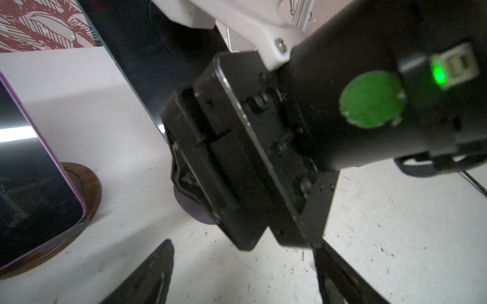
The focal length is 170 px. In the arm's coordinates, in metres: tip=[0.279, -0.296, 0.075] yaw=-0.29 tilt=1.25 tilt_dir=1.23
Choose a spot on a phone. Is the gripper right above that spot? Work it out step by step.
Phone: at (43, 207)
Spot straight below the gripper: (242, 245)
Offset right in the picture ≈ -0.129 m
Offset up in the picture ≈ 0.022 m
Picture right, in the arm's axes = (cos(yaw), sin(yaw)) = (cos(-0.29), sin(-0.29)) = (0.958, -0.286)
Picture up, in the arm's axes = (-sin(yaw), cos(yaw)) = (0.286, 0.958)
Move = offset right × picture right + offset up × picture up = -0.129 × (0.958, -0.286) + 0.022 × (0.286, 0.958) = (-0.117, 0.058) m
New position = tip + move = (0.279, -0.296) + (-0.117, 0.058) = (0.162, -0.238) m
Length of the move = √((-0.117)² + 0.058²) = 0.131 m
Lined up (within 0.02 m)? 0.131 ≥ 0.02, so no
